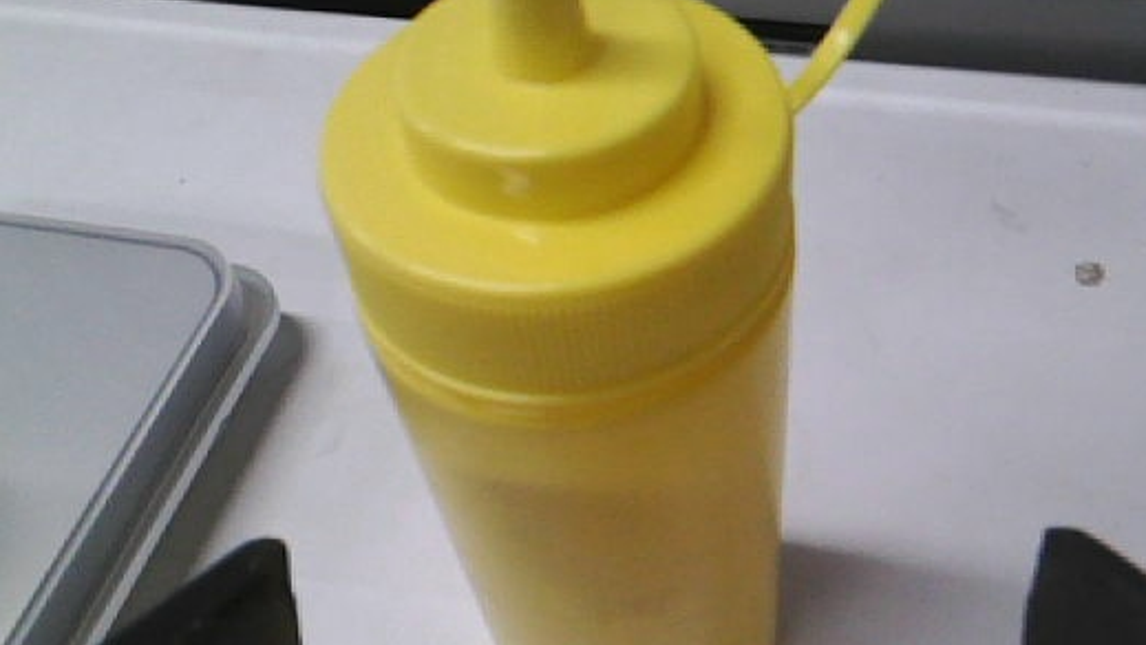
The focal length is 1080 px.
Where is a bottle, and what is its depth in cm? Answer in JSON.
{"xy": [559, 157], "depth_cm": 11.9}
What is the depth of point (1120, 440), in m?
0.291
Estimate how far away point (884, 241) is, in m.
0.341
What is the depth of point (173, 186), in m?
0.374
